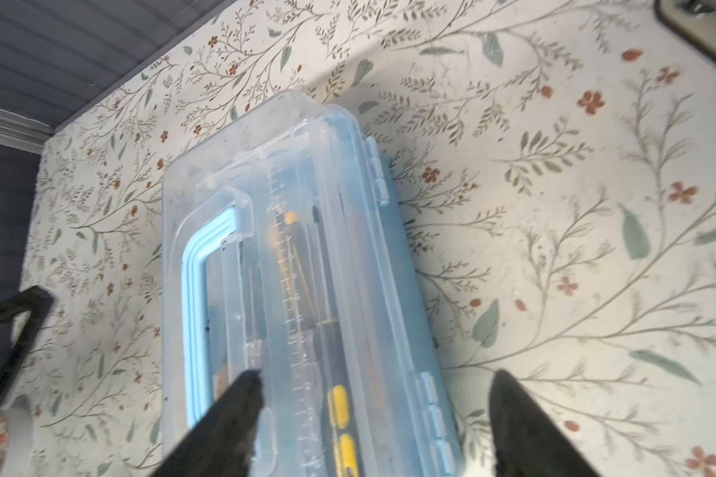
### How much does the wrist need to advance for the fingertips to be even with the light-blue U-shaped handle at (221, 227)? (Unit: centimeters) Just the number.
15.5

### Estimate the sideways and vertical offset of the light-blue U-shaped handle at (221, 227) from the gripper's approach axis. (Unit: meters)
left: 0.108, down: 0.049

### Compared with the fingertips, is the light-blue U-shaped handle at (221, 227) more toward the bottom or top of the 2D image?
top

